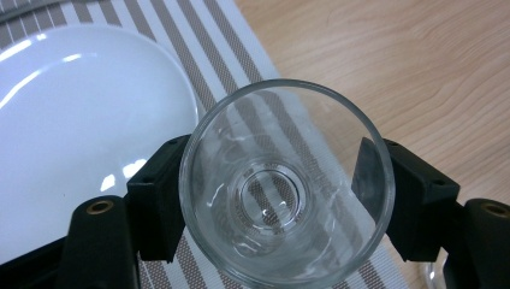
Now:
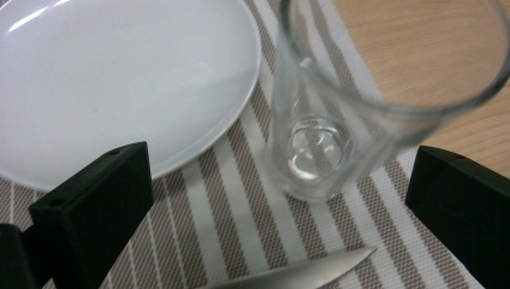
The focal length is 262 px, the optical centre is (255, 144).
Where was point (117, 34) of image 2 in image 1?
[66, 111]
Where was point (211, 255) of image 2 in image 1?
out of view
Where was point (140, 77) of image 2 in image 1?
[96, 153]
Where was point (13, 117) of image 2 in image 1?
out of view
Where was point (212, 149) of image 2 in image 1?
hidden
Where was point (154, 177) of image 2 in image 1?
hidden
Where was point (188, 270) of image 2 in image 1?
out of view
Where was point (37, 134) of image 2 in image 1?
[18, 226]
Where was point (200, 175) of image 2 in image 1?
hidden
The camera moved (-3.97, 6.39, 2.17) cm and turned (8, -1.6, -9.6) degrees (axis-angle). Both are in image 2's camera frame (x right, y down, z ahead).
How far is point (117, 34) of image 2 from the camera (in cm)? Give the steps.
In image 1: (66, 111)
Lens distortion: small
With the camera's turn undone = (66, 111) rotated by (-8, 1.6, 9.6) degrees = (85, 119)
Disparity in y = 119 − 34 = 85 px
Pixels from centre = 119 − 144 = -25 px
Depth = (focal length × move down − pixels from centre × move ahead) / disparity = (262 × 6.39 − (-25) × 2.17) / 85 = (1674.18 − (-54.25)) / 85 = 1728.43 / 85 = 20.3 cm
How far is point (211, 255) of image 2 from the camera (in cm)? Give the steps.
In image 1: out of view, so can't triangulate
Depth by eye ≈ 14.8 cm
